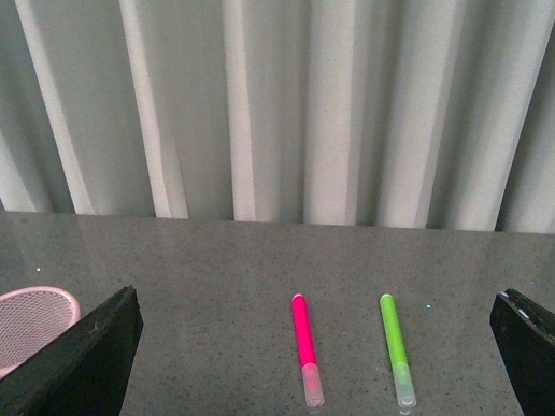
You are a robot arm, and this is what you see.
Prompt: How far away does pixel (142, 6) sit from the point where this was shot (mm)?
Response: 490

Prompt: what is distance of pixel (293, 106) to the camera
(Unit: mm)
Response: 602

Prompt: How far does the camera sit from pixel (243, 227) (mm)?
Response: 639

Prompt: How far from pixel (276, 398) is pixel (313, 295) (mm)?
Response: 145

Prompt: How much larger is the depth of pixel (531, 154) than that of pixel (313, 295) (mm)?
Response: 83

Prompt: I'd like the distance from the camera to pixel (276, 398). (Unit: mm)
Response: 388

Prompt: Give me the direct distance from pixel (142, 6) to pixel (516, 329). (Unit: mm)
Response: 519

